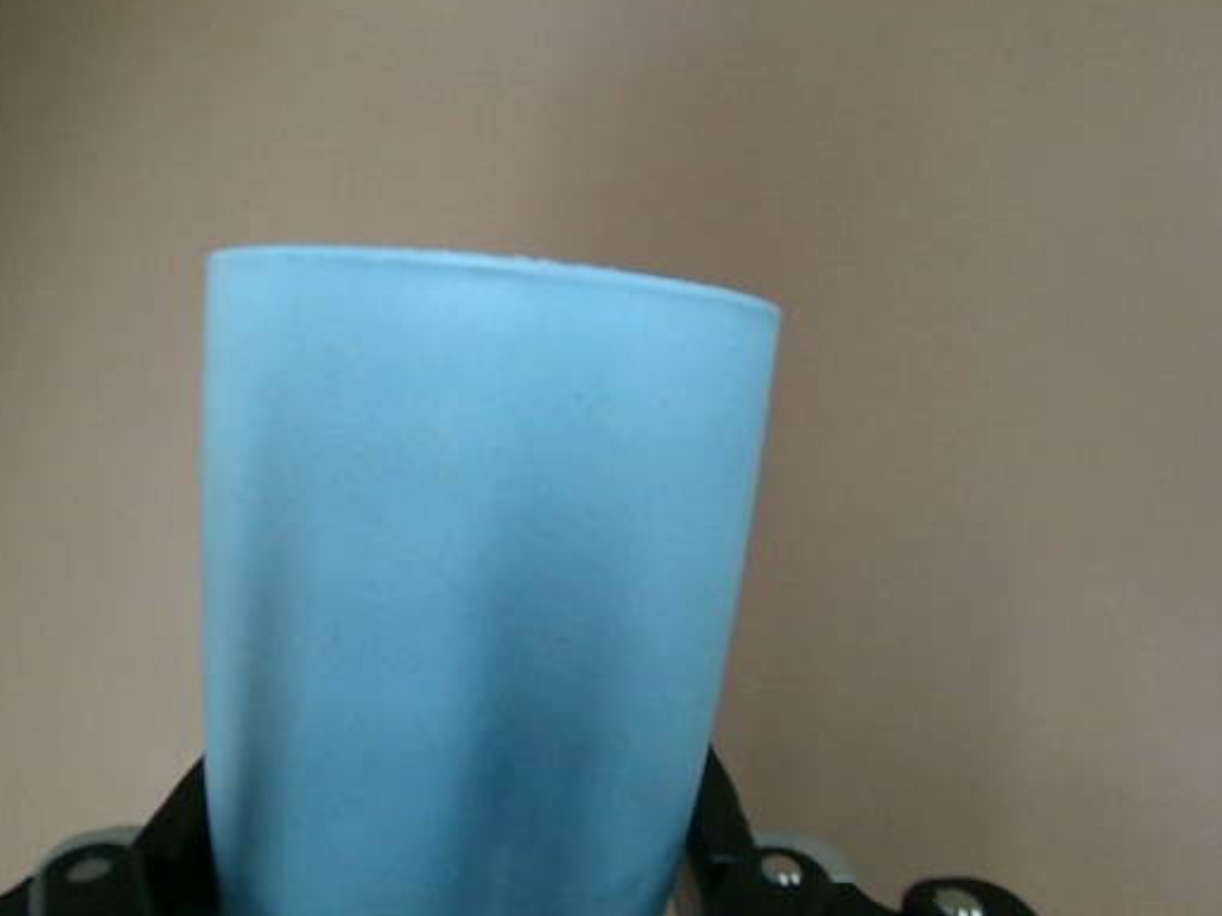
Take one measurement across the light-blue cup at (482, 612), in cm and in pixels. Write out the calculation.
Physical size ≈ 7.0 cm
Endpoints: (205, 612), (732, 612)
Size in pixels = 732 - 205 = 527 px
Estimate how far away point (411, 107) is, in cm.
47.5
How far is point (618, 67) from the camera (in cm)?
49.4
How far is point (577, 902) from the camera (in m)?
0.117
